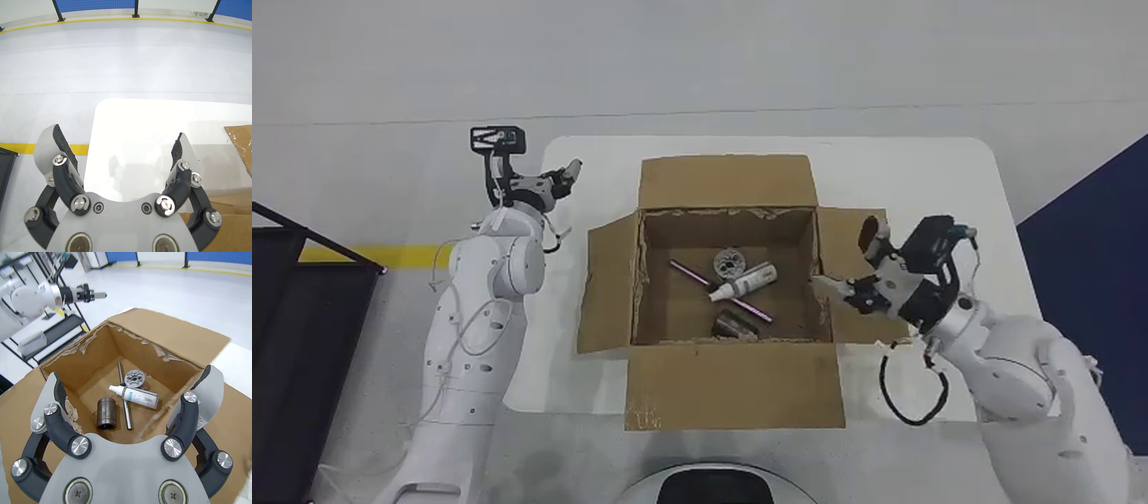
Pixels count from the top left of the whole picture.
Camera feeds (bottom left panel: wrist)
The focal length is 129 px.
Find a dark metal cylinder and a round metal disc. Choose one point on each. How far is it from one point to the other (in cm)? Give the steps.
Dark metal cylinder: at (105, 414), depth ≈ 32.4 cm
Round metal disc: at (134, 378), depth ≈ 36.7 cm
Offset across the image ≈ 11.1 cm
Depth offset = 36.7 − 32.4 = 4.3 cm
Total distance = √(offset across the image² + depth offset²) = √(11.1² + 4.3²) = 11.9 cm
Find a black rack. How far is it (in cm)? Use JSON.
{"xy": [55, 330], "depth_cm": 139.1}
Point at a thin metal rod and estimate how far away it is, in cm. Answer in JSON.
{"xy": [127, 414], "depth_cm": 33.8}
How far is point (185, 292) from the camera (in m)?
1.978
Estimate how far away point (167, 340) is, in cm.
27.5
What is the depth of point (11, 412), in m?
0.245
